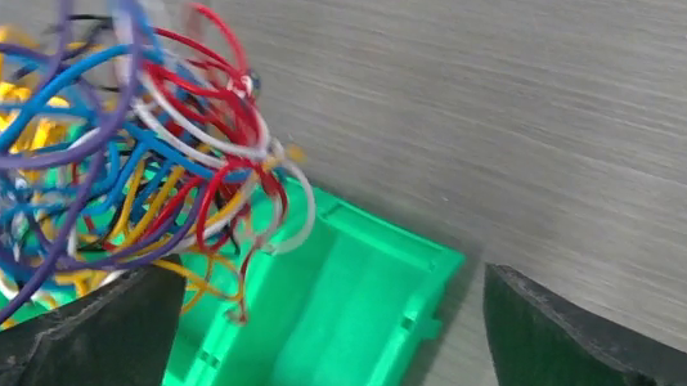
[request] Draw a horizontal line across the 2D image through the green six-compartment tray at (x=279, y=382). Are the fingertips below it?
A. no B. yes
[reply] A. no
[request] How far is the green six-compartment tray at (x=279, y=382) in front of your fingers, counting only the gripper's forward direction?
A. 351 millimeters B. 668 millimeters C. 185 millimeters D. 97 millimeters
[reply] D. 97 millimeters
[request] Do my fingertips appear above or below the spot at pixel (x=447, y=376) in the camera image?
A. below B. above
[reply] B. above
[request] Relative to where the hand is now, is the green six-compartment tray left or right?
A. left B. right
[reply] A. left
